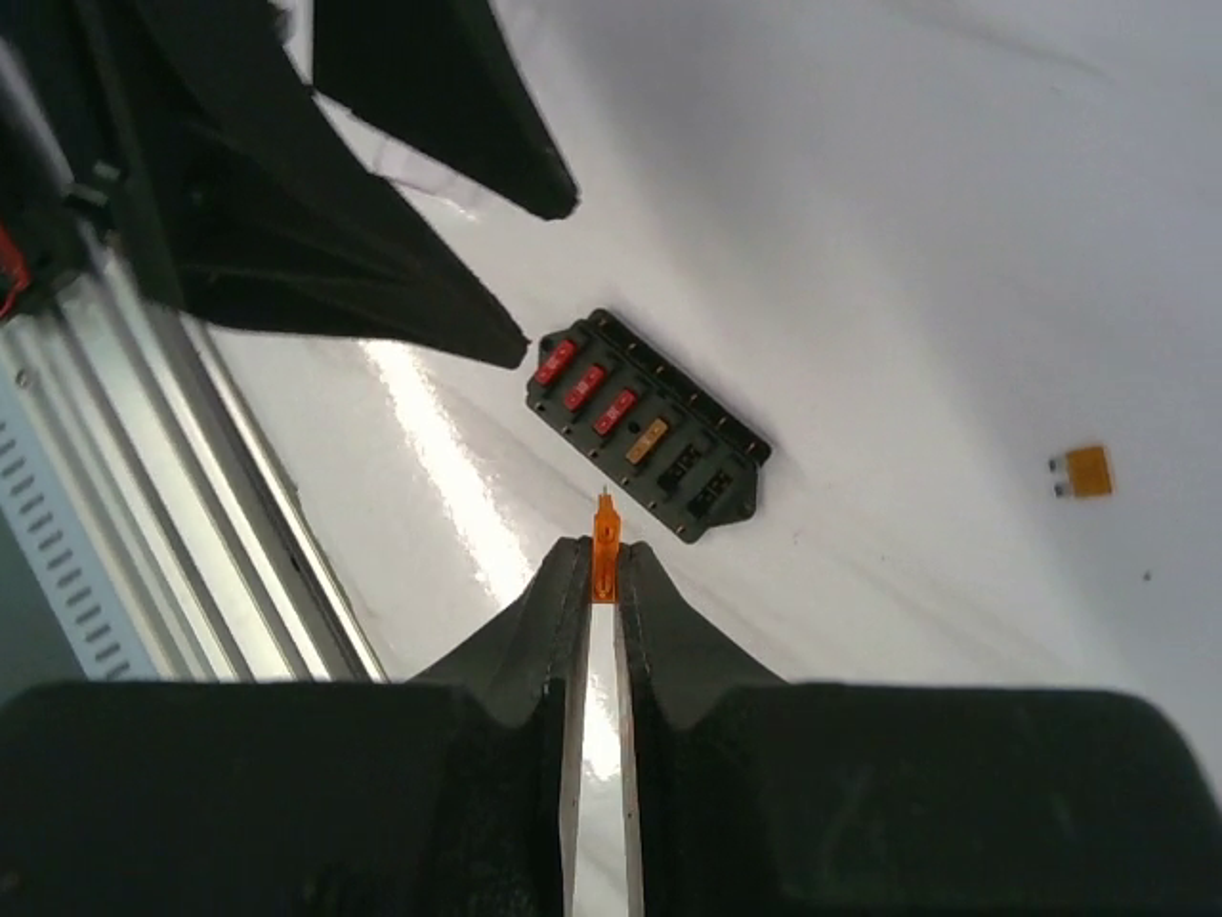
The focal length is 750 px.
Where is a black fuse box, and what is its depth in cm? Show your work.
Pixel: (604, 390)
Edges: (542, 339), (753, 515)
Size in pixels = sqrt((753 - 542)**2 + (515 - 339)**2) = 275 px
Physical size ~ 11.6 cm
Distance = focal length * physical size / size in pixels = 750 * 11.6 / 275 = 31.6 cm
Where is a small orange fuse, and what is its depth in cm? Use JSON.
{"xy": [604, 526], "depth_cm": 14.3}
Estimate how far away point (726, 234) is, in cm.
30.5
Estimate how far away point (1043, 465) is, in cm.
28.5
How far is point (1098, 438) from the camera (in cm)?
28.0
